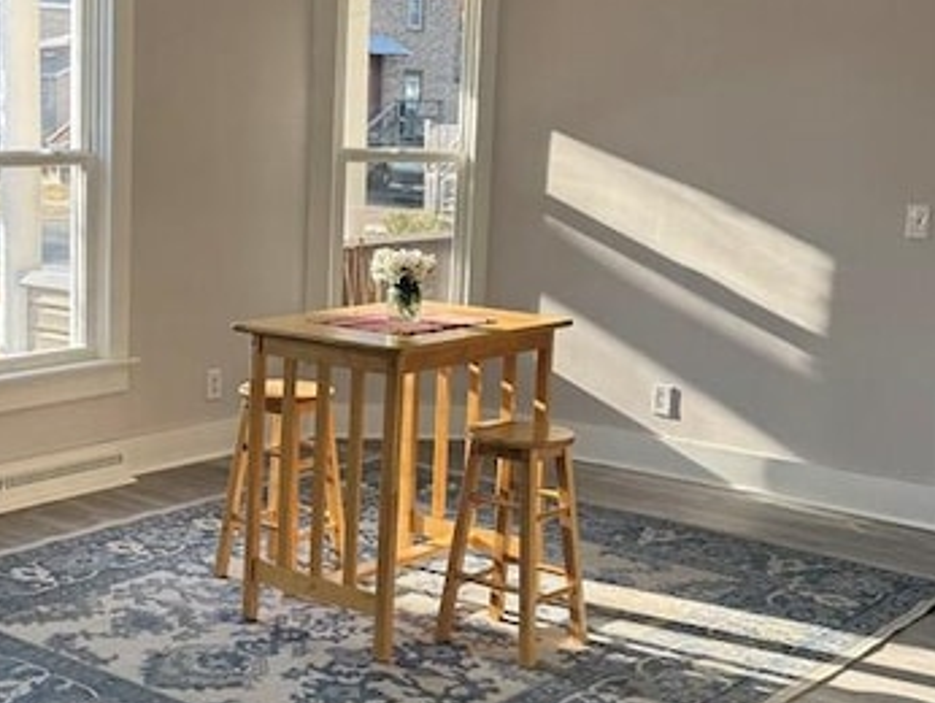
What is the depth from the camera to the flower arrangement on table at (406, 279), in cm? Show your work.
Edge pixels: (405, 247), (405, 319)
True size parallel to the image plane ≈ 20.9 cm
Apparent size = 319 - 247 = 72 px
Focal length ≈ 1600 px
Distance from the camera = focal length · true size / apparent size = 1600 · 20.9 / 72 = 464.4 cm
